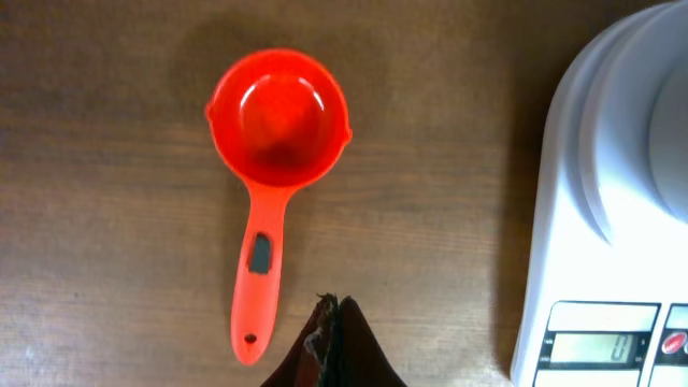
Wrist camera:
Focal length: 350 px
closer to fingertips, the scale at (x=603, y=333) vs the red-orange plastic scoop = the red-orange plastic scoop
the display horizontal offset from tool tip = right by 13 centimetres
fingers to the display forward along the gripper's axis = 6 centimetres
vertical end effector jog to the display in wrist frame = down by 9 centimetres
